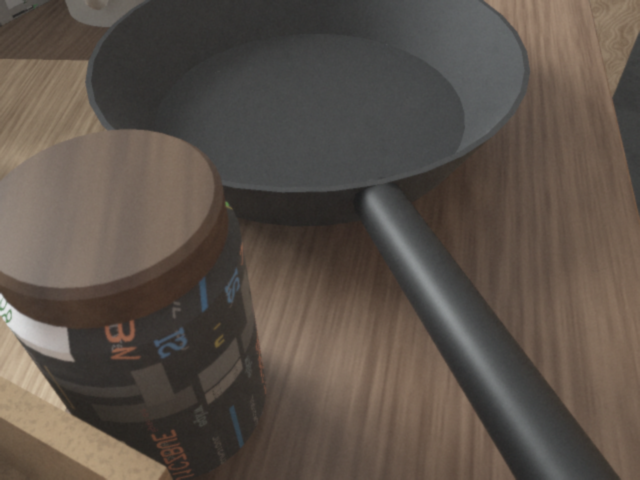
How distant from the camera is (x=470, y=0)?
364mm

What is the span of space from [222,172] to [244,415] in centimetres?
15.4

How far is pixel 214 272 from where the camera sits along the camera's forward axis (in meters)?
0.154

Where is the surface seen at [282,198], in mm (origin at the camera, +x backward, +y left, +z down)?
(-252, 16, -18)

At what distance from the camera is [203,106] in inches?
14.14

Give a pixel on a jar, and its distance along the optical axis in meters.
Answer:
(135, 294), 0.134 meters

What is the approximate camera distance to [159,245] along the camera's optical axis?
13.8 centimetres

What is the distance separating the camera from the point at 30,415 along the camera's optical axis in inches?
5.72

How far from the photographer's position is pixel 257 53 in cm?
40.1

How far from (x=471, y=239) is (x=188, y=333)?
0.175m

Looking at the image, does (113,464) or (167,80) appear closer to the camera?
(113,464)

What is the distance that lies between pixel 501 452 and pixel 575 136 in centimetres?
23.8

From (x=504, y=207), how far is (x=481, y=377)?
0.502ft

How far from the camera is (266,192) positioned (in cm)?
24.7

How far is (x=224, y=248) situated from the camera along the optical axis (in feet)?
0.522

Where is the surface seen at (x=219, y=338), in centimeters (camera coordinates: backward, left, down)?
(-16.2, 2.8, 2.7)

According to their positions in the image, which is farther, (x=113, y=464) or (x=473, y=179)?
(x=473, y=179)

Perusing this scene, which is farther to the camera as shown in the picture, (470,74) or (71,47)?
(71,47)
